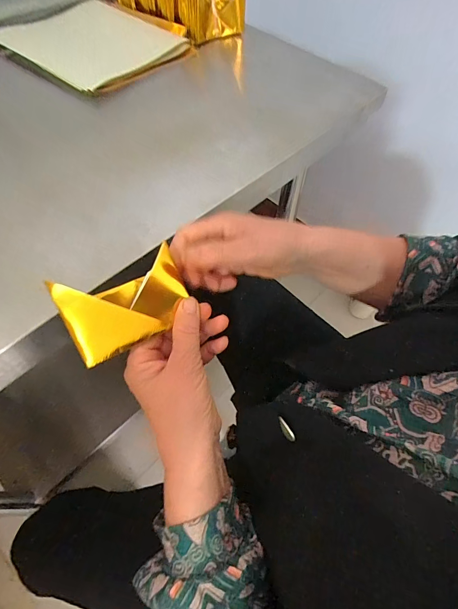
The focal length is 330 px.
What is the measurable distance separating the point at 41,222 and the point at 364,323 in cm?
46.0

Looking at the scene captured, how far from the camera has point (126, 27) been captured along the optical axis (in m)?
0.582

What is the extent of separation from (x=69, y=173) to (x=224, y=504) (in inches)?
15.62

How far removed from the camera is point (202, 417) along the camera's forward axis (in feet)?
0.833

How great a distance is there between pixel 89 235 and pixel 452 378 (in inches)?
13.89

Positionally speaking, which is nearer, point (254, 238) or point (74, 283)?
point (254, 238)

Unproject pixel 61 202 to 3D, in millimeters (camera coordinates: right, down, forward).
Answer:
(-191, -118, 384)

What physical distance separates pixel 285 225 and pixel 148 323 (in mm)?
153

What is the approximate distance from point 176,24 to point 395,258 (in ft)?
1.851

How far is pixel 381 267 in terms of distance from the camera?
0.334 metres

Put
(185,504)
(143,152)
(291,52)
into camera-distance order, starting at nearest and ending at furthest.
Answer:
(185,504)
(143,152)
(291,52)

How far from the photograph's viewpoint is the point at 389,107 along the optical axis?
718 millimetres

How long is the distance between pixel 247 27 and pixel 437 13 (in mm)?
300

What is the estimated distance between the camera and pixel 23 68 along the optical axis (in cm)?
54.7

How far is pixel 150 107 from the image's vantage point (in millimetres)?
468

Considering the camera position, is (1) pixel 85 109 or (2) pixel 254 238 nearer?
(2) pixel 254 238

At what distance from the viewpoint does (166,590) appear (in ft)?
0.721

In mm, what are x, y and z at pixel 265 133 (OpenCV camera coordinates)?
(50, -237, 451)

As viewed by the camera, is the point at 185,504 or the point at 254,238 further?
the point at 254,238

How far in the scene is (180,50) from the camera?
55.9 centimetres

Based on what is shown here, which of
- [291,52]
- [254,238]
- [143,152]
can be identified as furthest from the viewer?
[291,52]

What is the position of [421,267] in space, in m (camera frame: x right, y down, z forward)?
(0.197, -0.038, 0.333)

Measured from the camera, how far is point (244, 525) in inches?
10.29
